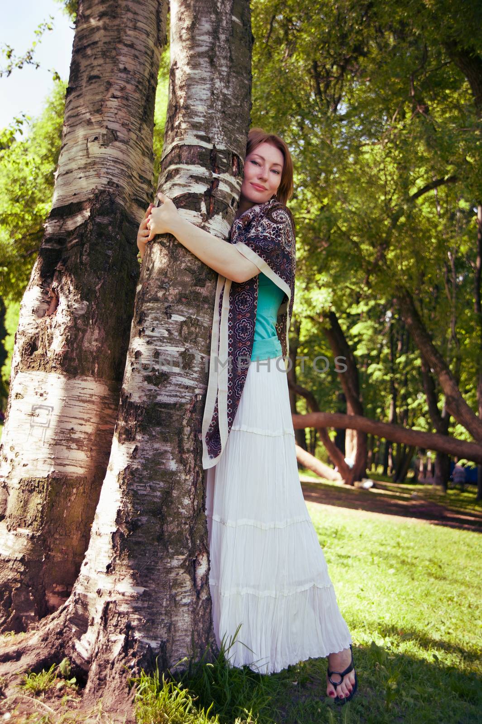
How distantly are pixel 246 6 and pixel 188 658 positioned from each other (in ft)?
9.43

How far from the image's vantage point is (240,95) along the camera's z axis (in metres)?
2.44

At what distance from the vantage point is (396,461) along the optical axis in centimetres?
2389

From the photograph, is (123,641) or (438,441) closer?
(123,641)

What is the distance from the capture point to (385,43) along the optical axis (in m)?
9.27

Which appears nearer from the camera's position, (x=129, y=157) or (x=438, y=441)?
(x=129, y=157)

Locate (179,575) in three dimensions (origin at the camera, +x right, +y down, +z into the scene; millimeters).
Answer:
(-232, 812, 2020)

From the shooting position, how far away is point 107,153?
2617 millimetres

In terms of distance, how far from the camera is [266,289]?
8.11 feet

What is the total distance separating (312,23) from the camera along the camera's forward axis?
867 centimetres

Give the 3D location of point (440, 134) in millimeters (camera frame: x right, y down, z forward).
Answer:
(2984, -3407, 7949)

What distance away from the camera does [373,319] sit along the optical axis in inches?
734

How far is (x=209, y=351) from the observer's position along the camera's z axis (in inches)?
88.4

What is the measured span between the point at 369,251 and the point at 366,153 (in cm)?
261

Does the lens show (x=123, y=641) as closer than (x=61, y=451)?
Yes

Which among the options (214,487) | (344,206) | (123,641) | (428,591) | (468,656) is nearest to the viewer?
(123,641)

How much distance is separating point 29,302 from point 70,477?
850 mm

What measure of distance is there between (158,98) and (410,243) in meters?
5.72

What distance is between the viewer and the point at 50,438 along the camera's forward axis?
2.35 m

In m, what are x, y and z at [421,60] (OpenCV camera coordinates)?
(2.98, -4.99, 8.80)

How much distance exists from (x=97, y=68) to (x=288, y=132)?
6645 mm

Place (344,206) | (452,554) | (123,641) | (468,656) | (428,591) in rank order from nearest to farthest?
(123,641) → (468,656) → (428,591) → (452,554) → (344,206)

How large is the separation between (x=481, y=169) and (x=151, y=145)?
6.66 m
